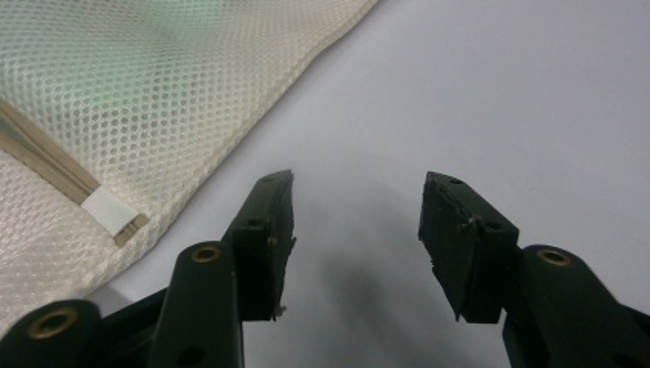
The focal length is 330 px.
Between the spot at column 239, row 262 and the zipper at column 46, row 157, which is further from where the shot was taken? The zipper at column 46, row 157.
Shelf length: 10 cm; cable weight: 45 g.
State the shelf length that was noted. 10 cm.
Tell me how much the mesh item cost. I can't tell its price from the photo.
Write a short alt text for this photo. Two dark gripper fingers are held open above a pale surface, with a whitish mesh fabric item at the upper left.
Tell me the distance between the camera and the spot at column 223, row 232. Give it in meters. 0.142 meters.
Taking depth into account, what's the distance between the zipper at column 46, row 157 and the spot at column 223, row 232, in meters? 0.083 meters.
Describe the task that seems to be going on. The gripper may be about to handle the mesh fabric item, though it isn't holding anything yet.
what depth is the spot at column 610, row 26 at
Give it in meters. 0.223 meters.
